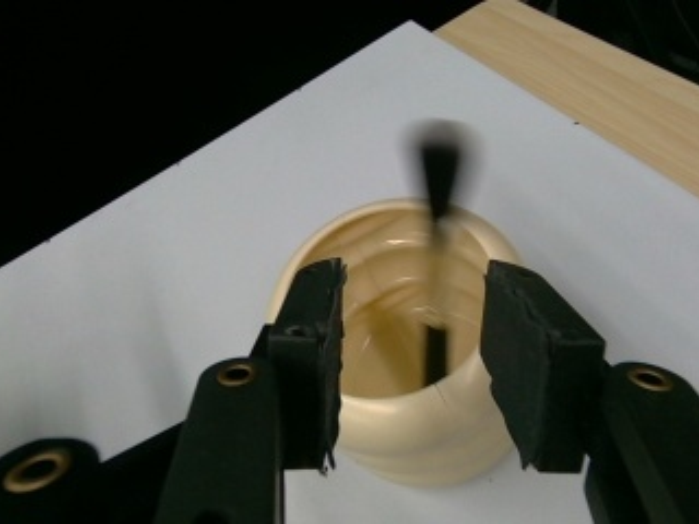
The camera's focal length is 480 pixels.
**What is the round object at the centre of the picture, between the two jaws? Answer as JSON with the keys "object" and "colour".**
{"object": "cup", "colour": "cream"}

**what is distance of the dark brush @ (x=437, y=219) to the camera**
Roughly 18.9 cm

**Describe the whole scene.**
A round cream-coloured cup sits on a flat white surface, with a blurry brush-like object at its opening and the black jaws of a gripper on either side. A strip of light wood shows at the upper right, and the area at the upper left is dark.

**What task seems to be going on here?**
The gripper seems to be putting a brush into a cup or taking it out.

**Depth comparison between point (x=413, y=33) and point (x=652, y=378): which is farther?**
Point (x=413, y=33)

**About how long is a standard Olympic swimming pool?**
50 metres

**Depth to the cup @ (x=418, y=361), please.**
Roughly 23.9 cm

